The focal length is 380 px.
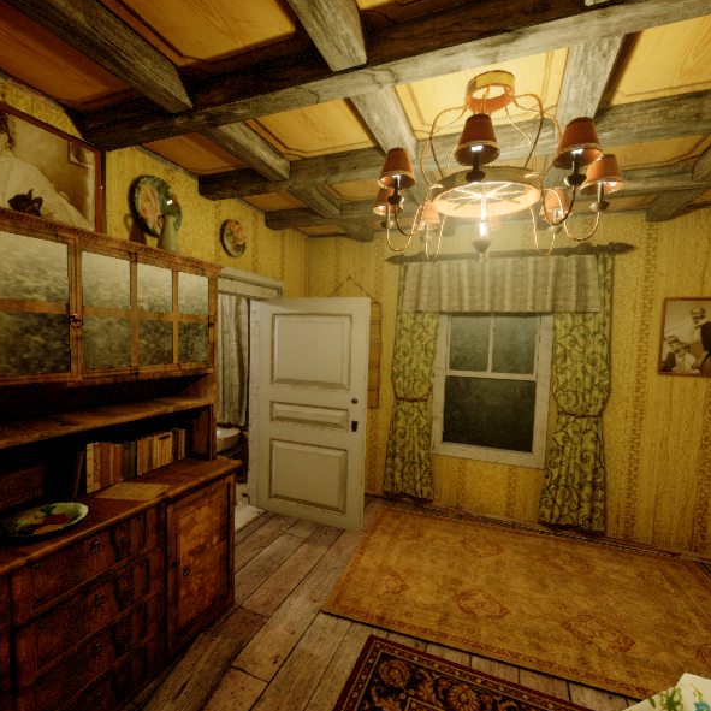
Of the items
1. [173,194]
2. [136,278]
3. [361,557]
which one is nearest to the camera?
[136,278]

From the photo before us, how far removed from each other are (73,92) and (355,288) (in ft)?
9.25

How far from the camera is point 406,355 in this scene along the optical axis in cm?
397

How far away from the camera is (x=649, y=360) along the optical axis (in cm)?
333

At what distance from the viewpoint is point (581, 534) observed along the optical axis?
355 cm

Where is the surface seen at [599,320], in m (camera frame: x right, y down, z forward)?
(2.07, -0.29, 3.33)

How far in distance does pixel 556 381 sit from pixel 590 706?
2.29 meters

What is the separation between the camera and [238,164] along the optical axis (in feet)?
8.62

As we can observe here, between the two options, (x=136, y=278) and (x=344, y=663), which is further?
(x=344, y=663)

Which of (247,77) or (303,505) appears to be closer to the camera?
(247,77)

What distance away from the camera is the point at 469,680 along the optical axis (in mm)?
1987

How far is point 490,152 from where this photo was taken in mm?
1408

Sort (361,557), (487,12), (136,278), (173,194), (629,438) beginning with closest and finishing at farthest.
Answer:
(487,12) → (136,278) → (173,194) → (361,557) → (629,438)

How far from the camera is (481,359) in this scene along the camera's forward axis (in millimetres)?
3910

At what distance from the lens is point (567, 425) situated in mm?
3465

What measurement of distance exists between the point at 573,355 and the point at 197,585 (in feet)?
11.0

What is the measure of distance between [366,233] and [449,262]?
0.90 meters

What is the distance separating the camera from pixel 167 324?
82.2 inches

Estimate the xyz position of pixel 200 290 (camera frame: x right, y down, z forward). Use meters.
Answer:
(-0.94, -0.39, 2.30)

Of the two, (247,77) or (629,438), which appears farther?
(629,438)

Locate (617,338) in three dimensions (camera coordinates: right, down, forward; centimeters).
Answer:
(228, -14, 341)

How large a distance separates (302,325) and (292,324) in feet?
0.34

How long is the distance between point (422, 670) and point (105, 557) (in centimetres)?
171
